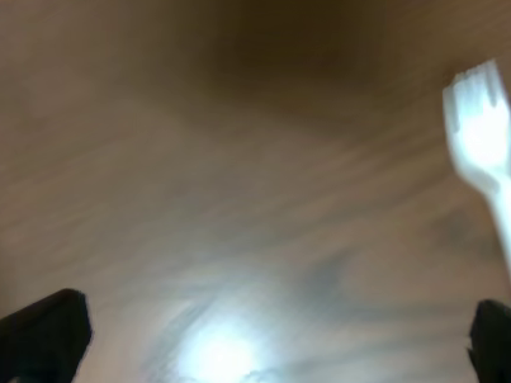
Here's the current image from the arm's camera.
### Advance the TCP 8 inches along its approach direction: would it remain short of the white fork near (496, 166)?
No.

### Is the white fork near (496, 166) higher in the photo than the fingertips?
Yes.

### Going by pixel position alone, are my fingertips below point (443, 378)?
No.

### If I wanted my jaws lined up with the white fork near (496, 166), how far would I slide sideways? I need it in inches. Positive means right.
4.4

